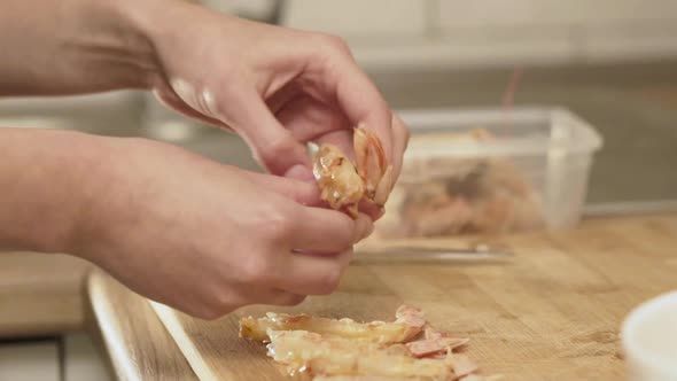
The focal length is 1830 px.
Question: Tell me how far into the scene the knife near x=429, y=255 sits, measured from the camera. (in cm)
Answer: Depth: 104.1 centimetres.

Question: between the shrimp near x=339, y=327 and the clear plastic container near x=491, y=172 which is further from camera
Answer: Looks like the clear plastic container.

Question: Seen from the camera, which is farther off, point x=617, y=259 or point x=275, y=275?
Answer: I'd go with point x=617, y=259.

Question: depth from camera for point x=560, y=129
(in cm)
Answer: I'd estimate 117.7 centimetres.

